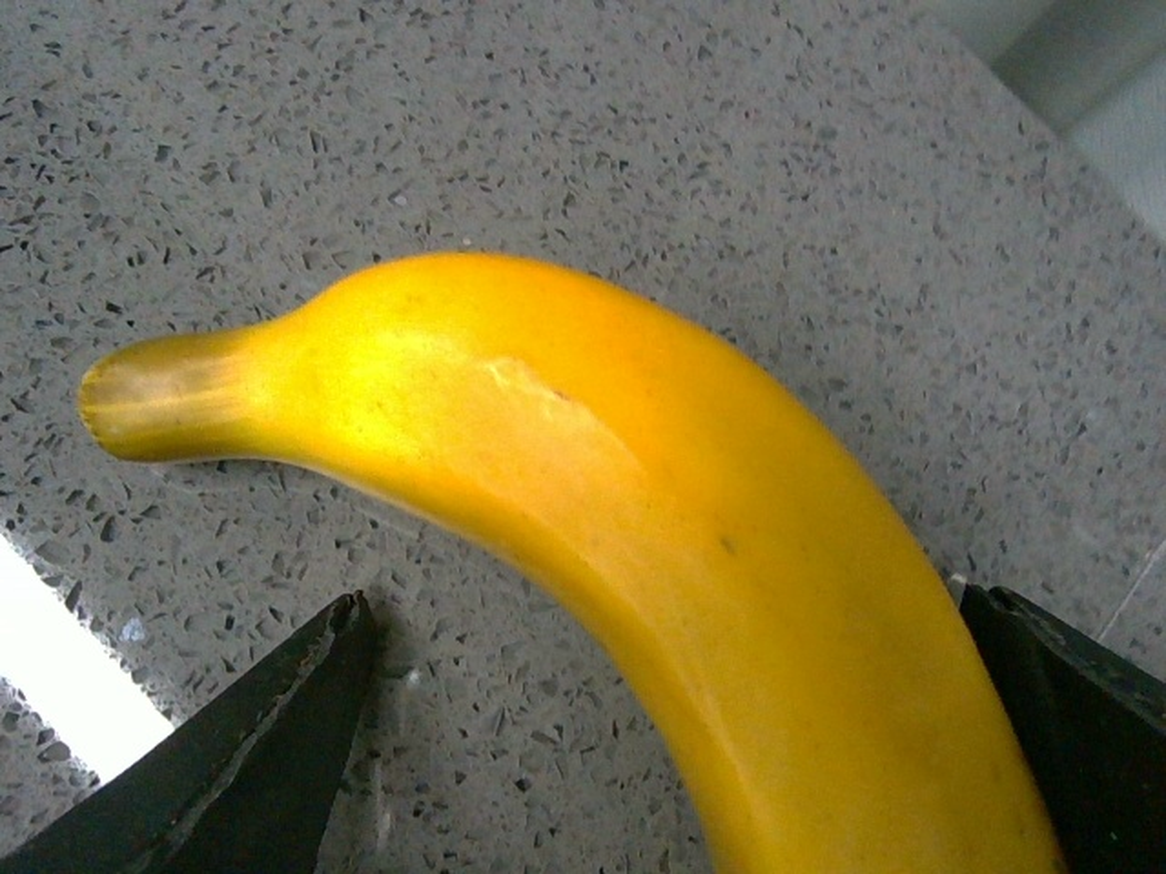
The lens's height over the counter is 0.111m.
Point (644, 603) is 0.035m above the counter.
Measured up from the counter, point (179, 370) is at 0.017m.
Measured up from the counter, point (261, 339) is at 0.019m.
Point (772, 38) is 0.000m above the counter.
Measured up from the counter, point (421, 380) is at 0.031m.
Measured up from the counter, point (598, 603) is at 0.032m.
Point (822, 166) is 0.000m above the counter.
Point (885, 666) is 0.039m above the counter.
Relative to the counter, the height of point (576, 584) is 0.031m.
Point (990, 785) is 0.038m above the counter.
